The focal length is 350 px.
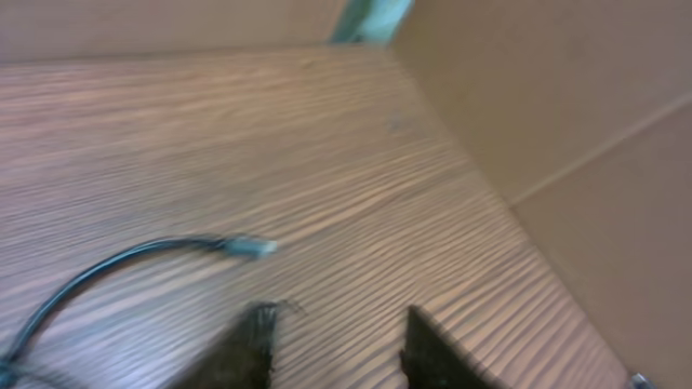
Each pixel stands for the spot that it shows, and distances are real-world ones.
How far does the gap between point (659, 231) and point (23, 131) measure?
0.404 m

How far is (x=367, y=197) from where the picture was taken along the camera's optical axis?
0.258 meters

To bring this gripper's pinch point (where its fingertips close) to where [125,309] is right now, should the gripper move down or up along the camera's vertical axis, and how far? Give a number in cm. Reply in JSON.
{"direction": "down", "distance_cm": 2.2}

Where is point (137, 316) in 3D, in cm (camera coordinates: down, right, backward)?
(6.0, -10.1, -17.1)

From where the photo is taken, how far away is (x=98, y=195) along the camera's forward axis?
19.1cm

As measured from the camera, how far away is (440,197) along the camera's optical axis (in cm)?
28.6

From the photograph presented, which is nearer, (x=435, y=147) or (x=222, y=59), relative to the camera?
(x=222, y=59)

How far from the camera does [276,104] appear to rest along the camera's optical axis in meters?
0.269

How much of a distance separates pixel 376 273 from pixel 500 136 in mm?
172

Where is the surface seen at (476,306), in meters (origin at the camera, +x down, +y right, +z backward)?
(0.080, 0.094, -0.247)

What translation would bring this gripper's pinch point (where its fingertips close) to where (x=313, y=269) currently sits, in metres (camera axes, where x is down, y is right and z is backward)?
(0.012, -0.018, -0.121)

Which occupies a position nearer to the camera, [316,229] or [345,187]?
[316,229]

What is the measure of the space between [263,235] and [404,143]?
150mm

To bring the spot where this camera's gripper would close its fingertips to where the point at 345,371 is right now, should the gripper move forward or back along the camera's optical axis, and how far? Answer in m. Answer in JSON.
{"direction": "forward", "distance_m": 0.099}

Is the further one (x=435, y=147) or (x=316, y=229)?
(x=435, y=147)

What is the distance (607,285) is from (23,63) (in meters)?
0.438

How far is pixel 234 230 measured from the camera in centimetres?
20.9

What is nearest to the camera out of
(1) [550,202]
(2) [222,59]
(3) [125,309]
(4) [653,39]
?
(3) [125,309]

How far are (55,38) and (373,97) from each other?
228 mm

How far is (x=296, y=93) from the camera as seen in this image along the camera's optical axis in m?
0.284

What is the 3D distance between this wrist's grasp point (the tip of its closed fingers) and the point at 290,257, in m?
0.124

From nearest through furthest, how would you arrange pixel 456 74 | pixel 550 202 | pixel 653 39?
1. pixel 653 39
2. pixel 550 202
3. pixel 456 74

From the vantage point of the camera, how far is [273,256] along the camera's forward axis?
0.211 metres

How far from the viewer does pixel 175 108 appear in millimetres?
235

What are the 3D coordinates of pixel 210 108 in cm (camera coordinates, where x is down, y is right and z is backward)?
(-5.9, -9.3, -24.6)

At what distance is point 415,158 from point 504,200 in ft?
0.306

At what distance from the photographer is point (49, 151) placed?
19.2 centimetres
